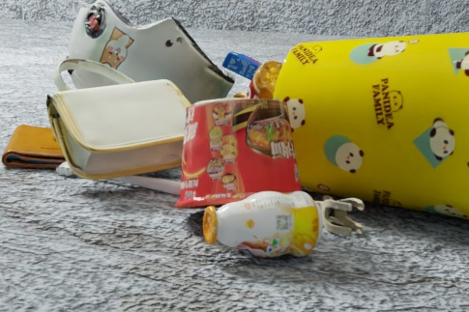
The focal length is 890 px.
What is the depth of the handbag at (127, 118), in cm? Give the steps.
Edges: (46, 103), (190, 103)
Actual span across the view ≈ 17.5 cm
Span in pixels = 190 - 46 = 144 px
Depth = focal length × actual span / span in pixels = 890 × 17.5 / 144 = 108.2 cm
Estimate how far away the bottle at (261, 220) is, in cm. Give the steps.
Edges: (202, 224), (320, 224)
Actual span across the view ≈ 11.2 cm
Span in pixels = 320 - 202 = 118 px
Depth = focal length × actual span / span in pixels = 890 × 11.2 / 118 = 84.5 cm
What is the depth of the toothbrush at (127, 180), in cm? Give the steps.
Edges: (56, 167), (179, 188)
Actual span across the view ≈ 14.8 cm
Span in pixels = √((179 - 56)² + (188 - 167)²) = 125 px
Depth = focal length × actual span / span in pixels = 890 × 14.8 / 125 = 105.4 cm
